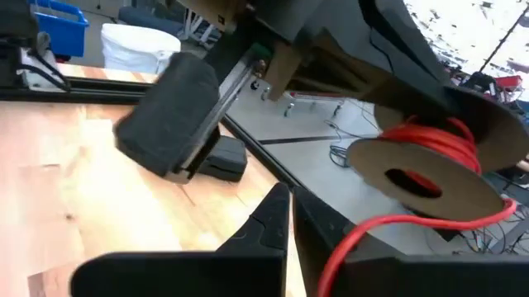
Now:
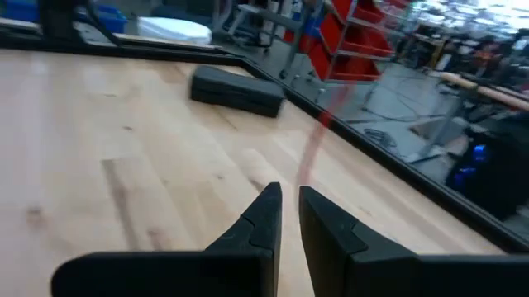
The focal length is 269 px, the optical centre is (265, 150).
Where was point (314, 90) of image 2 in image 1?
[284, 104]
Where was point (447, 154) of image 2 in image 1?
hidden
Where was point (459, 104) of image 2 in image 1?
hidden
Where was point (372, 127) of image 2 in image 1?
[337, 144]
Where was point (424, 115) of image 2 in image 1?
hidden
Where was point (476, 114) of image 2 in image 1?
hidden
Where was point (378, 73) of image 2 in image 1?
hidden
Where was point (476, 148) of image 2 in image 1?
hidden
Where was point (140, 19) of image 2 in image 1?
[103, 25]
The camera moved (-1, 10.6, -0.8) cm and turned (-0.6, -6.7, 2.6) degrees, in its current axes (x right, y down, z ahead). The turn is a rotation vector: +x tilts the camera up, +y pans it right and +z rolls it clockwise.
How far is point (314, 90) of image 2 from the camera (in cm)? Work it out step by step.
Match in image 1: (284, 104)
Lens distortion: small
With the camera's turn undone = (284, 104) rotated by (0.6, 6.7, -2.6) degrees = (314, 99)
Shift in y = 99 − 90 = 9 px, too small to triangulate
Depth ≈ 332.7 cm
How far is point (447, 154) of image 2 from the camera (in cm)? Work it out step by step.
Match in image 1: hidden, so can't triangulate
Depth ≈ 273.6 cm
